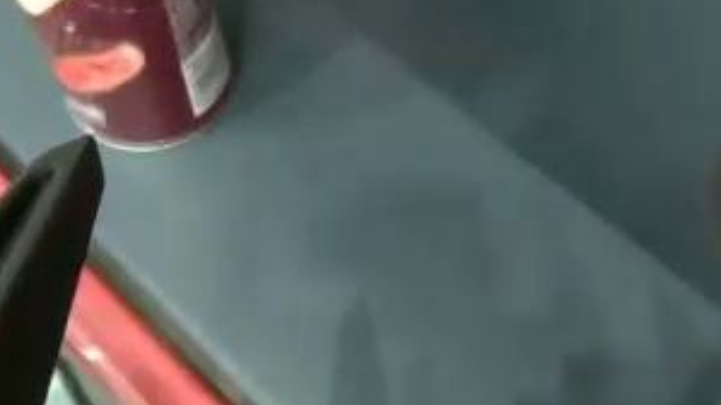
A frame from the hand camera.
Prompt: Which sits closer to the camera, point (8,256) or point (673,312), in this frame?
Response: Pretty sure it's point (8,256).

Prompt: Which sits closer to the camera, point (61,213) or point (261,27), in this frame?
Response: Pretty sure it's point (61,213).

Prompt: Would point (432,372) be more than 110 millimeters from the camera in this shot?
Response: Yes.

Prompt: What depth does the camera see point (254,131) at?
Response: 310 millimeters.

